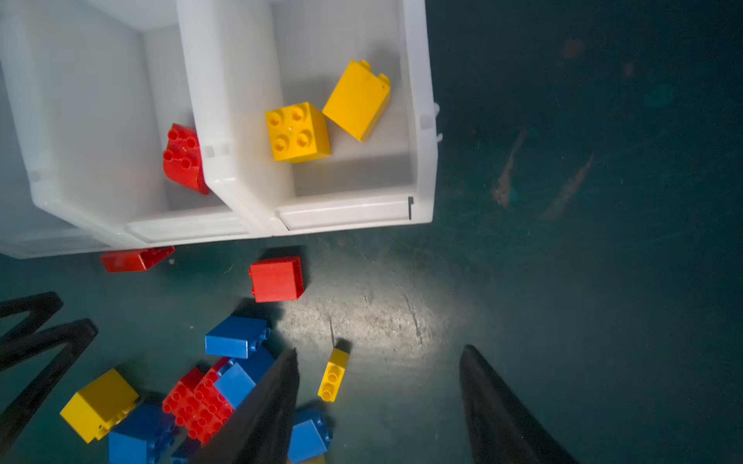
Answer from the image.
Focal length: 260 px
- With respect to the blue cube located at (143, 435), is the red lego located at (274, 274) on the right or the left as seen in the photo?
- right
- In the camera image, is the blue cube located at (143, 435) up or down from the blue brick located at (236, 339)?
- down
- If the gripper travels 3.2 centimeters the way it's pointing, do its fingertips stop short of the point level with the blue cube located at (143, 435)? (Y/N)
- Y
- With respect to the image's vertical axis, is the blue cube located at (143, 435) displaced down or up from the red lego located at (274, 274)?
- down
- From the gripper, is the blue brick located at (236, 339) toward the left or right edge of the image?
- left
